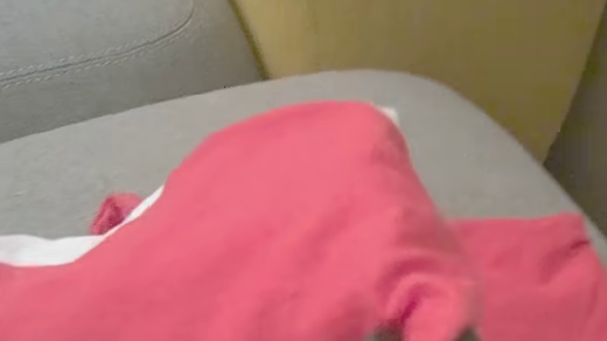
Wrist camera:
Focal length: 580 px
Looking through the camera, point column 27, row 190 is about 0.315 metres away.
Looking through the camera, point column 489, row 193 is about 0.267 metres away.
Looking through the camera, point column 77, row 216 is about 0.292 metres away.
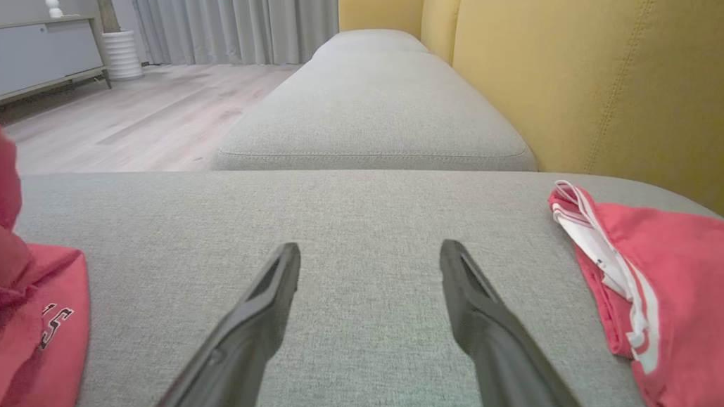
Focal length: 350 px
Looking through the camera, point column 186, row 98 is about 2.289 metres away.
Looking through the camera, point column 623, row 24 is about 0.434 metres away.
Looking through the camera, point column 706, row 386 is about 0.143 metres away.
